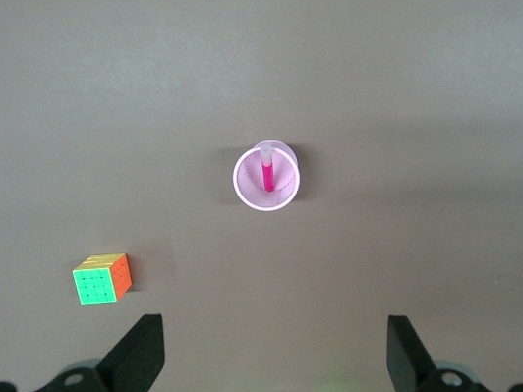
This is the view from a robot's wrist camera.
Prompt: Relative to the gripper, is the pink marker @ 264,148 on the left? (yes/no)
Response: Yes.

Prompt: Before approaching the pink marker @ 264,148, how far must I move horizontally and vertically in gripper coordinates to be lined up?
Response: Left by 1.4 inches, up by 3.6 inches.

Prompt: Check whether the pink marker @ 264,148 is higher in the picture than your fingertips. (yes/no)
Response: Yes.

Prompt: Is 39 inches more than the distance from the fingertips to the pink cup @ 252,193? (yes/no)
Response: Yes.

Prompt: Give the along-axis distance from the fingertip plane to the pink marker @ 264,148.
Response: 13.4 inches.

